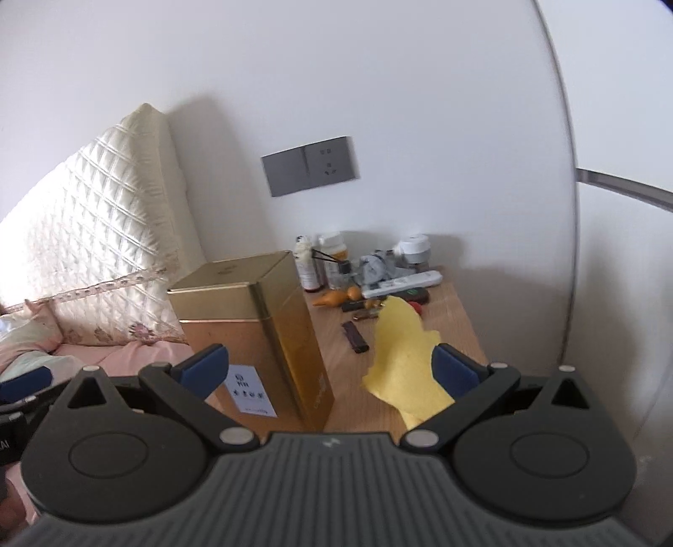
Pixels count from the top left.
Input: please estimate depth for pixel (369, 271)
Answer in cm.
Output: roughly 54.9 cm
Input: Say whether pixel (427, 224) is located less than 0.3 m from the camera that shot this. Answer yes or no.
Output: no
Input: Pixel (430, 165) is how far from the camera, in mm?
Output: roughly 531 mm
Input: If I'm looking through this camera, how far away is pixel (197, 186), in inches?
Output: roughly 23.4 in
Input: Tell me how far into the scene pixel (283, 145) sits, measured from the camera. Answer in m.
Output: roughly 0.551 m
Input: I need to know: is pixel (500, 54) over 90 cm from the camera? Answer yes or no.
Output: no
